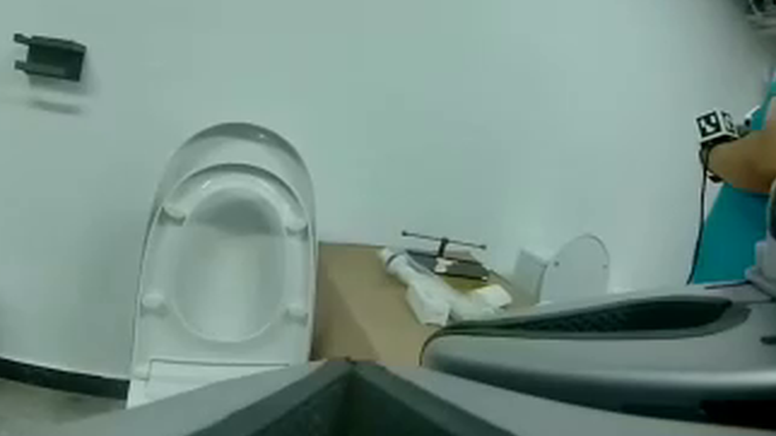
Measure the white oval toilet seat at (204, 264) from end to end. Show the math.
Real size ≈ 34.6 cm
Edges: (145, 264), (312, 264)
Size in the image = 312 − 145 = 167 px
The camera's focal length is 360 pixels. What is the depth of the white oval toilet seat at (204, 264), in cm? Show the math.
Depth = focal length × real size ÷ size in the image = 360 × 34.6 ÷ 167 = 74.6 cm
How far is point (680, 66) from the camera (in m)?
1.48
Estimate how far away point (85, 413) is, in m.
0.94
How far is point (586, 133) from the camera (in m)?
1.32
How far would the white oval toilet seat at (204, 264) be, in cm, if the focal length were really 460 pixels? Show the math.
Depth = focal length × real size ÷ size in the image = 460 × 34.6 ÷ 167 = 95.3 cm
